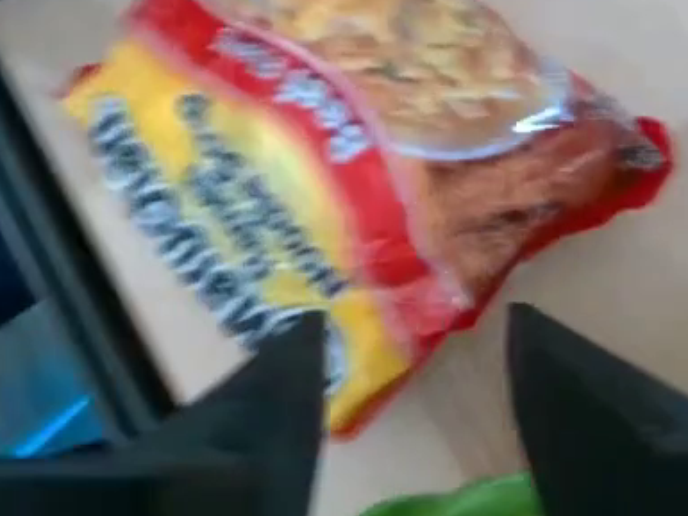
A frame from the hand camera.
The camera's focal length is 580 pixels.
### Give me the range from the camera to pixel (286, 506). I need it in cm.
It's about 7.3 centimetres away.

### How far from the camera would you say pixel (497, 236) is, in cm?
11.8 centimetres, roughly.

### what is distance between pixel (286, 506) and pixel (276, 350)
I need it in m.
~0.021 metres

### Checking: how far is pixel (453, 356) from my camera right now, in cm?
Close to 15.1 centimetres.

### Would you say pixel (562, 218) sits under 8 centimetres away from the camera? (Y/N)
N

